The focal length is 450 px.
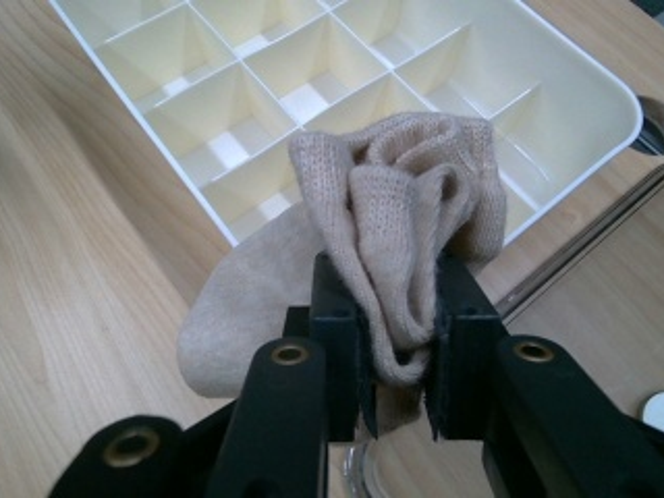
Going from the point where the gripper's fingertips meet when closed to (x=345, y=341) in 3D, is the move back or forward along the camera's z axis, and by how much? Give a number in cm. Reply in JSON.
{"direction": "back", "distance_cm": 3.8}

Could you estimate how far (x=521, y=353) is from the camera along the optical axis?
0.069m

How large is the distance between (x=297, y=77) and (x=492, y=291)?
184 mm

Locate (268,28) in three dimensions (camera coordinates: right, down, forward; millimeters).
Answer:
(-45, -159, 325)

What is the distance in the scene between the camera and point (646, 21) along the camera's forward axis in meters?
0.336

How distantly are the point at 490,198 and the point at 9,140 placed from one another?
0.316 metres

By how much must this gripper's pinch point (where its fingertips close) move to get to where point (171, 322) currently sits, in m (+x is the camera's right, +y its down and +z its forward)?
(-0.099, 0.032, 0.136)

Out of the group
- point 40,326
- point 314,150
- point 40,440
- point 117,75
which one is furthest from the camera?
point 117,75

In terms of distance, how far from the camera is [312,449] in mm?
52

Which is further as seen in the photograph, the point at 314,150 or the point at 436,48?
the point at 436,48

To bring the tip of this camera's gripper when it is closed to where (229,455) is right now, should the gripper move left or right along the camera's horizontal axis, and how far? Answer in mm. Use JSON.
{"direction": "left", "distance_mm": 23}

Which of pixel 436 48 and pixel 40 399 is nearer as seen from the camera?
pixel 40 399

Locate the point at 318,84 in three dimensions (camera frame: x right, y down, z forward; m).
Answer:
(-0.009, -0.113, 0.308)

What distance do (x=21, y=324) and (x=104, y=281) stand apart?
0.047m

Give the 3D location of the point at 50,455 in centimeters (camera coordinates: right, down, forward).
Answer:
(-13.8, 10.2, 22.2)

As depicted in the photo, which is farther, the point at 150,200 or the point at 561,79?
the point at 150,200

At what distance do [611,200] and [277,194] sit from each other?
209mm

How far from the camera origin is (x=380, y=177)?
8.3 centimetres

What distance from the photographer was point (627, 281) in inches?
10.16

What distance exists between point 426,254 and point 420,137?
0.081ft

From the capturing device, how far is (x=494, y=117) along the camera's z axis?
0.255 meters

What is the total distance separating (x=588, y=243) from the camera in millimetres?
264

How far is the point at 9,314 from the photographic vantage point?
9.78 inches

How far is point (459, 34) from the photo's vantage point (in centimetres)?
26.9

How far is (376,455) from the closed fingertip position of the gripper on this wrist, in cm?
14.7

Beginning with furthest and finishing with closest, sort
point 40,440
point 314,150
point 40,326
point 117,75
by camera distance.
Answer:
point 117,75
point 40,326
point 40,440
point 314,150

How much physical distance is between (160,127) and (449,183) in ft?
0.697
